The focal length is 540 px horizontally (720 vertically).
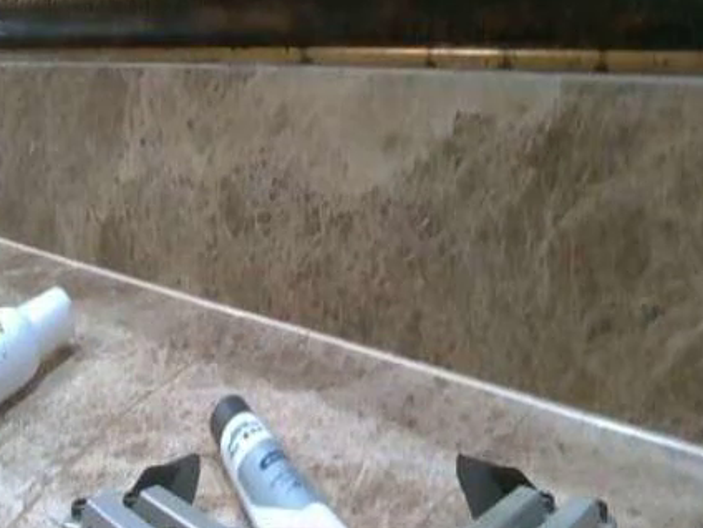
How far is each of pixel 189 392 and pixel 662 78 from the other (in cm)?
25.0

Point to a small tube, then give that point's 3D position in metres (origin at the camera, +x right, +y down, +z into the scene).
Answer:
(259, 467), at (-0.039, 0.064, 0.222)

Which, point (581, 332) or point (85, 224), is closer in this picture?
point (581, 332)

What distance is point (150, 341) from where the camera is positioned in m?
0.338

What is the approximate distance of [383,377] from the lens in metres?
0.304

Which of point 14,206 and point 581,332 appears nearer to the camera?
point 581,332

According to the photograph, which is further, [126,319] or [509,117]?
[126,319]

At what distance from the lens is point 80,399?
290mm

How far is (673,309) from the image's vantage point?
247 mm

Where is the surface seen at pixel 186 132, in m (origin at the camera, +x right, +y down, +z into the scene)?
(-0.109, -0.065, 0.349)

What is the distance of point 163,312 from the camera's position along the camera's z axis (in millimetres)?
366

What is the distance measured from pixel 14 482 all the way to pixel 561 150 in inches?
10.98

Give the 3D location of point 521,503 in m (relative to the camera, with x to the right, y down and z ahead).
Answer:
(0.045, 0.048, 0.147)

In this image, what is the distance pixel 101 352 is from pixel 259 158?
5.34 inches

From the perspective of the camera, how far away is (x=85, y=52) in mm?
376

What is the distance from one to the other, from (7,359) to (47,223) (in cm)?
19.3

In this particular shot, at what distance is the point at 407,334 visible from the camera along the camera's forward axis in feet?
1.018

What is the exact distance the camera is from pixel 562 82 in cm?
24.6
